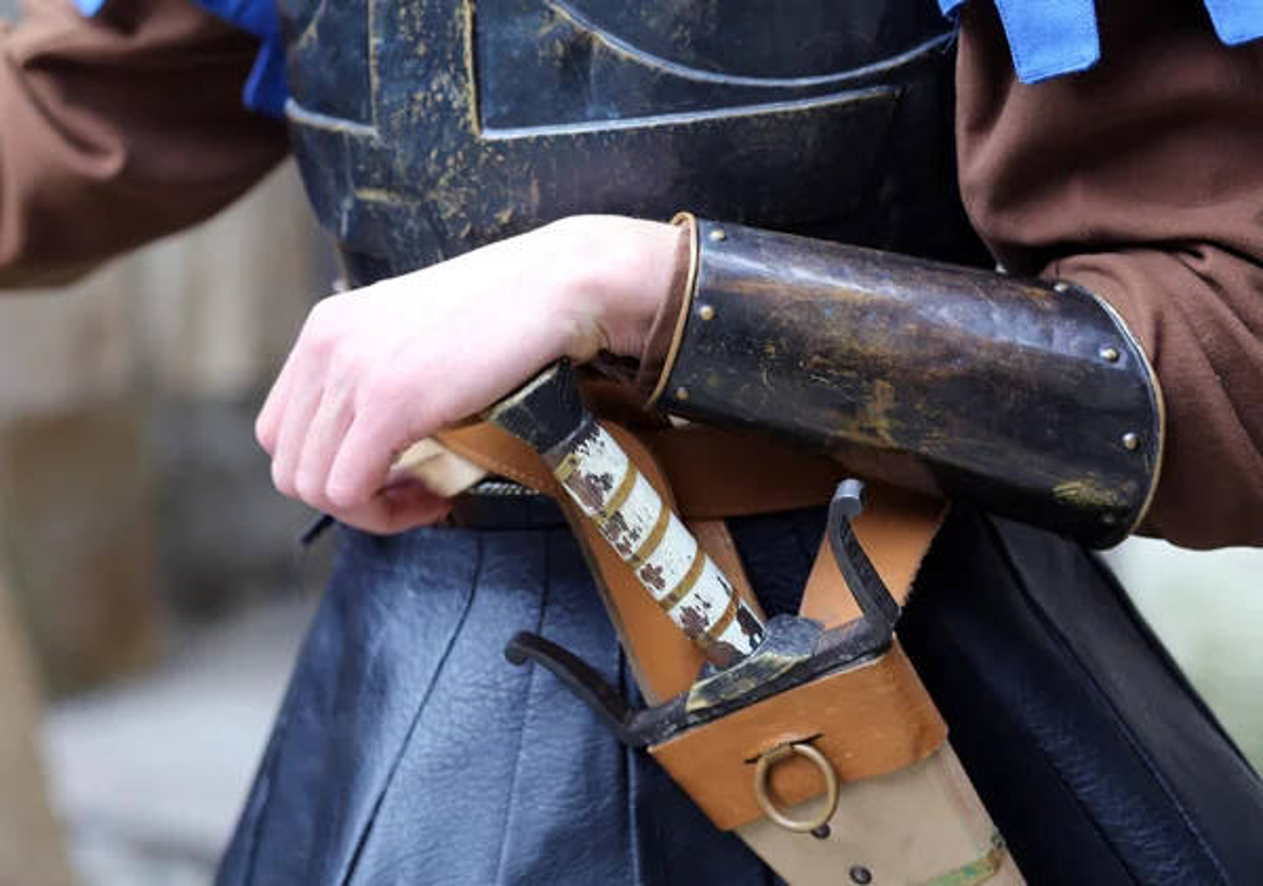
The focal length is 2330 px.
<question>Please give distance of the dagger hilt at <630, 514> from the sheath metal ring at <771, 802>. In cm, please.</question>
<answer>~10.2 centimeters.</answer>
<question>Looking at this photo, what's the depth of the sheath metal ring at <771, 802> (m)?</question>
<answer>~0.729 meters.</answer>
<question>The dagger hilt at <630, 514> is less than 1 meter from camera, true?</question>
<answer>Yep.</answer>
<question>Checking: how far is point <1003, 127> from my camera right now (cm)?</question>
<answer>~72.0 centimeters.</answer>
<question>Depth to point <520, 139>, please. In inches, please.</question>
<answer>~29.9 inches.</answer>
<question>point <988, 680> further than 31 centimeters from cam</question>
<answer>Yep.</answer>
